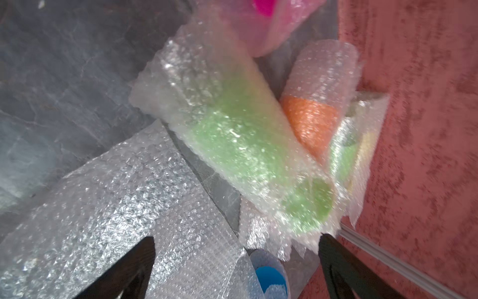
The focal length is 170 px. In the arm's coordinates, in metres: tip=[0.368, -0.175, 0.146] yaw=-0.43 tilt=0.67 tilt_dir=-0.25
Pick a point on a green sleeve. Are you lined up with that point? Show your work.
Green sleeve: pixel (246, 144)
Where the gripper would land if it went straight down: (167, 161)
Offset right in the picture ≈ 0.044 m
Offset up in the picture ≈ 0.034 m
Picture right, in the arm's axes = (cos(yaw), sin(yaw)) = (cos(-0.43), sin(-0.43)) = (0.909, -0.417)
Picture up, in the arm's axes = (-sin(yaw), cos(yaw)) = (0.417, 0.909)
Move = offset right × picture right + offset up × picture up = 0.044 × (0.909, -0.417) + 0.034 × (0.417, 0.909) = (0.054, 0.013) m
Goal = tip + move = (0.368, -0.175) + (0.054, 0.013) = (0.422, -0.162) m
Length of the move = √(0.054² + 0.013²) = 0.056 m
Lined up (within 0.02 m)? 0.056 ≥ 0.02, so no
